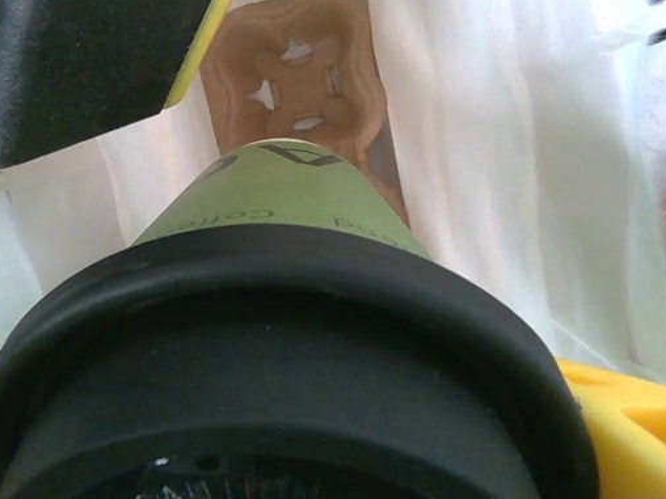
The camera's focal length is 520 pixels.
**Question:** If the takeout coffee near (283, 199) is ranked as less distant from the camera than the brown carrier near (296, 67), is that ranking correct or wrong?
**Answer:** correct

**Question:** Is it true that the brown carrier near (296, 67) is closer to the camera than the takeout coffee near (283, 199)?
**Answer:** no

**Question:** Going from the bottom of the image toward the top, which do you get to later: the brown carrier near (296, 67) or the takeout coffee near (283, 199)?
**Answer:** the brown carrier

